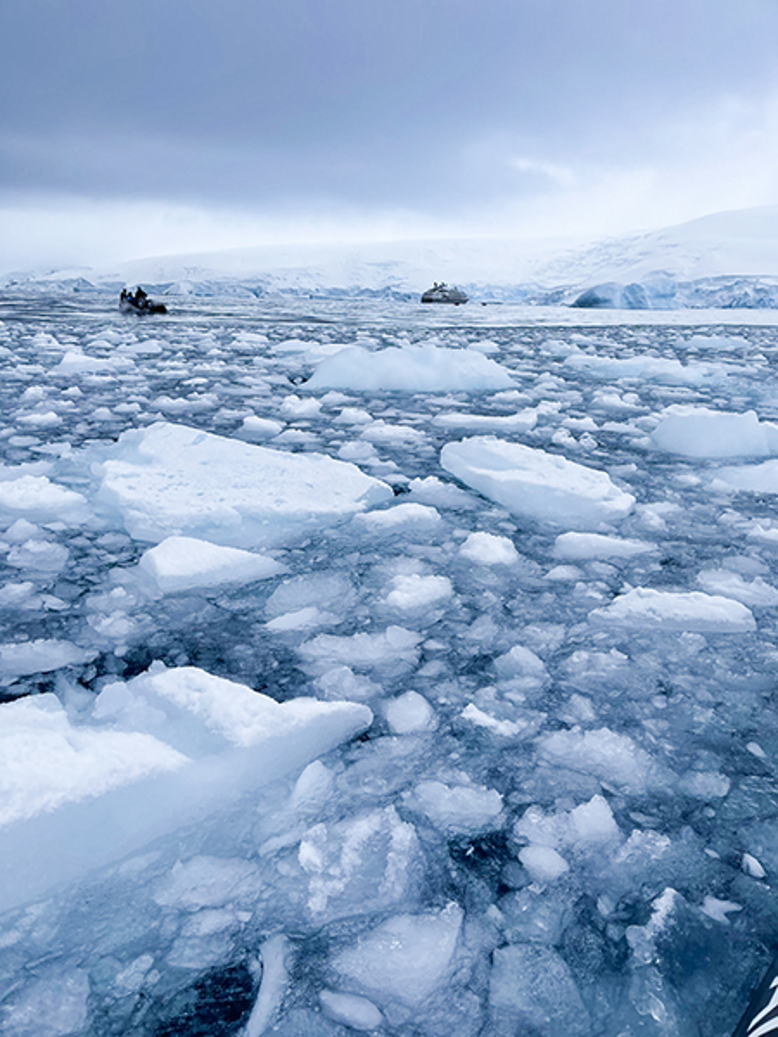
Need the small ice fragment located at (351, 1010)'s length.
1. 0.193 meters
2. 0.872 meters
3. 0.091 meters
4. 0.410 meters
1
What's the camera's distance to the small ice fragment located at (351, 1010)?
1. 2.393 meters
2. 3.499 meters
1
